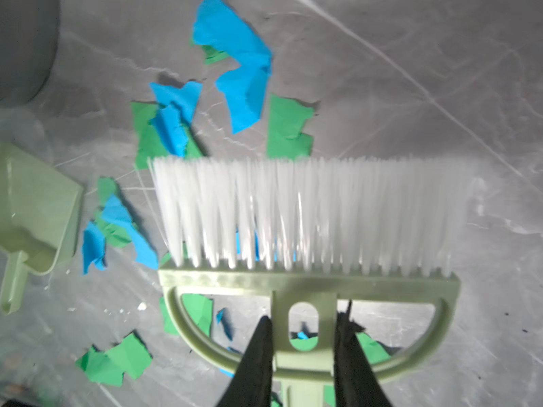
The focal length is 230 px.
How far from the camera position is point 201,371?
0.278 m

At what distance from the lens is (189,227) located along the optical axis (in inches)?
3.43

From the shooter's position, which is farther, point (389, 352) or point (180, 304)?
point (389, 352)

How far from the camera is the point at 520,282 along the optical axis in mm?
143

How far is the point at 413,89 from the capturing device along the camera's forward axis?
146 millimetres

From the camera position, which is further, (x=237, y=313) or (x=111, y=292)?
(x=111, y=292)

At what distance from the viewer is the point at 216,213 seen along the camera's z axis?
84 mm

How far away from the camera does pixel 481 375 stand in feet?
0.543

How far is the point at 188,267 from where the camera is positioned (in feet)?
0.295

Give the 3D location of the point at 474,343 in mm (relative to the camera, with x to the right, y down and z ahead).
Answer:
(158, 102, 163)

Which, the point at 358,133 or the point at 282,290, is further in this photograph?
the point at 358,133

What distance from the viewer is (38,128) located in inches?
11.58

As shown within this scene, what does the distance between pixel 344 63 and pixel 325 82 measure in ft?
0.057

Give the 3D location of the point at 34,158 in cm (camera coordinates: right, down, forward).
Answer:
(-27.8, -5.1, 30.6)

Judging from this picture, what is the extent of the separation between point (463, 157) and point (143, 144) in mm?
276

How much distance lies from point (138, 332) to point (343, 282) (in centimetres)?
31.7

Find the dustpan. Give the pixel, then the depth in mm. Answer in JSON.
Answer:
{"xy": [32, 211], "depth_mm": 329}

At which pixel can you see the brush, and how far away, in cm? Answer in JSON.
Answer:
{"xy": [309, 282], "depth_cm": 8.0}
